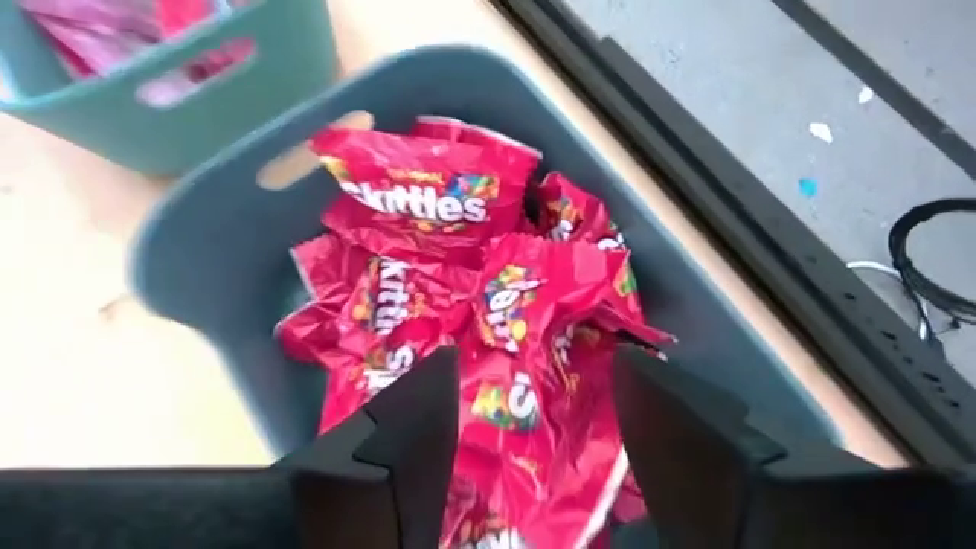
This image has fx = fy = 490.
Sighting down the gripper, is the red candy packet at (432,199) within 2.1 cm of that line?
no
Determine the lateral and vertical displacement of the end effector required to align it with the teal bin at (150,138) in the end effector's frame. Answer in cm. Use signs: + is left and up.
+15.5, +3.8
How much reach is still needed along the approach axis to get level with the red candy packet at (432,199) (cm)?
7.4
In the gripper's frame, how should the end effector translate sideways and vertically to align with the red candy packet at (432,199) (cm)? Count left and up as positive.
+3.1, +2.1
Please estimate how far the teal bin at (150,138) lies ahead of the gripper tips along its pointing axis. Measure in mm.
118
